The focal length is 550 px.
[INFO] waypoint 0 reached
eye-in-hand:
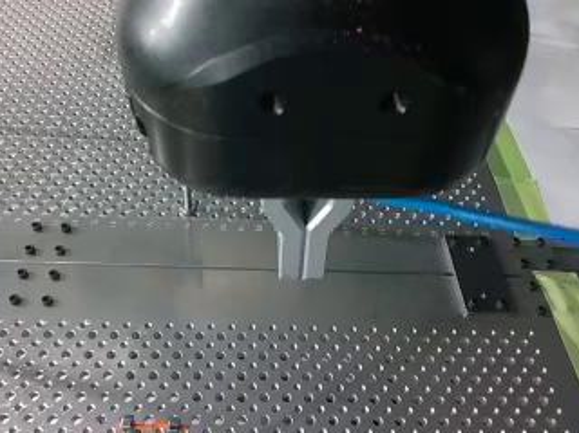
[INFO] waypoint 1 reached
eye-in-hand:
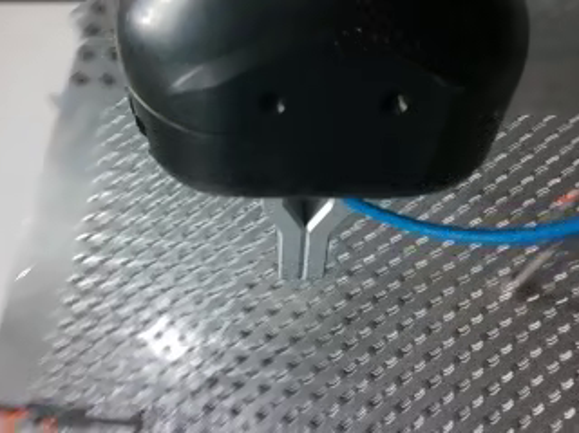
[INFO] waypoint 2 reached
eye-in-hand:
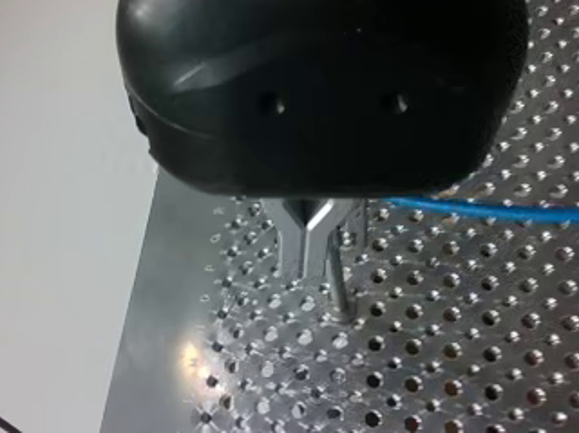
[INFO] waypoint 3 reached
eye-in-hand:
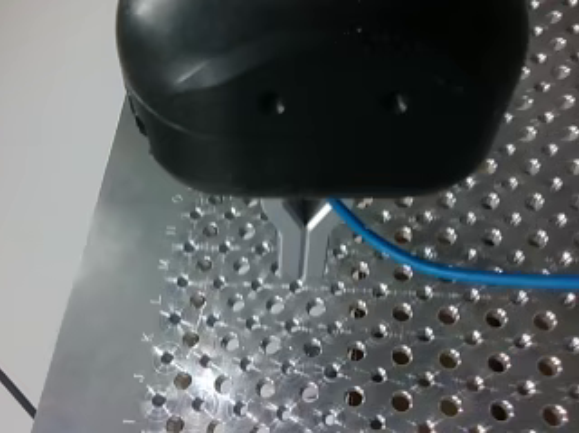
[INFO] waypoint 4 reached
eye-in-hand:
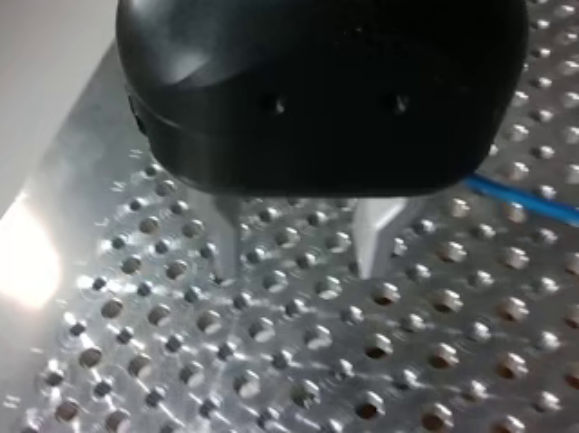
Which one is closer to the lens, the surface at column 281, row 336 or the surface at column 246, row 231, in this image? The surface at column 281, row 336
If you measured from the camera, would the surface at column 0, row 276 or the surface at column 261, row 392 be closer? The surface at column 261, row 392
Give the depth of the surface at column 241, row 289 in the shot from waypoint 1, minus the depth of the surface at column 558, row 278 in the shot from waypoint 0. -0.175 m
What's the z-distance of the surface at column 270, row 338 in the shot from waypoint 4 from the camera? Roughly 0.190 m
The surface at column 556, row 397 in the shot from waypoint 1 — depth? Roughly 0.390 m
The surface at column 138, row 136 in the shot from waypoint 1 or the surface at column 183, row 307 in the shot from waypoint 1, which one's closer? The surface at column 183, row 307 in the shot from waypoint 1
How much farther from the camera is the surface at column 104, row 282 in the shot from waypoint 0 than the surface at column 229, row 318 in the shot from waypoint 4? 0.345 m
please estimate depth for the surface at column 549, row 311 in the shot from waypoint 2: Roughly 0.304 m
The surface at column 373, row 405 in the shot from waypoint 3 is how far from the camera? Roughly 0.240 m
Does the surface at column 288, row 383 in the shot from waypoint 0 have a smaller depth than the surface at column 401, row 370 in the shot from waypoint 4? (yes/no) No
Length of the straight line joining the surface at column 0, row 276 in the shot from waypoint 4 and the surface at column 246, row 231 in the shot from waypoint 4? Roughly 0.105 m
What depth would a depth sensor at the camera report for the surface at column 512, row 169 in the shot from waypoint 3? Roughly 0.283 m
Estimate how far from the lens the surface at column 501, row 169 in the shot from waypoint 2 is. Roughly 0.343 m
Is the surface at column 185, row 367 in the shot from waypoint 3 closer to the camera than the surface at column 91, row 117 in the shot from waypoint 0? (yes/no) Yes
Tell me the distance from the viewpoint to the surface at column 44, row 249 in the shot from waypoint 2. Roughly 0.364 m
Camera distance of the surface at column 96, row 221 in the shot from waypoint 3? Roughly 0.306 m
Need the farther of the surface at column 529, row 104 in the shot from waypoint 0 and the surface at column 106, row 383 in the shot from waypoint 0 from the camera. The surface at column 529, row 104 in the shot from waypoint 0
